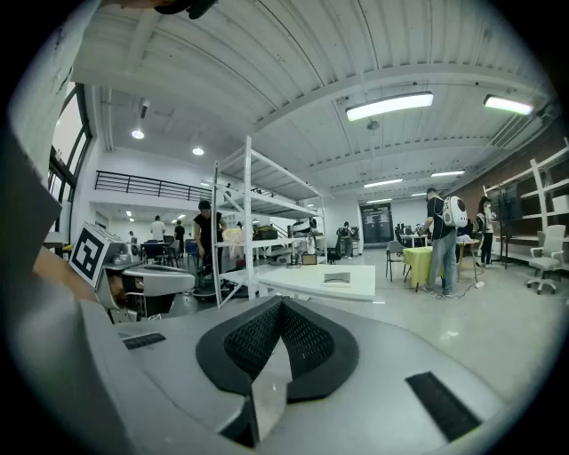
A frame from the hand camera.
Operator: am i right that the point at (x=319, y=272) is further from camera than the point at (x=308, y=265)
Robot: no
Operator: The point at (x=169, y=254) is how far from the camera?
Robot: 2.18 m
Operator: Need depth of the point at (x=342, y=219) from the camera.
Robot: 5.40 m
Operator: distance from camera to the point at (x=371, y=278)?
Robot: 0.72 m
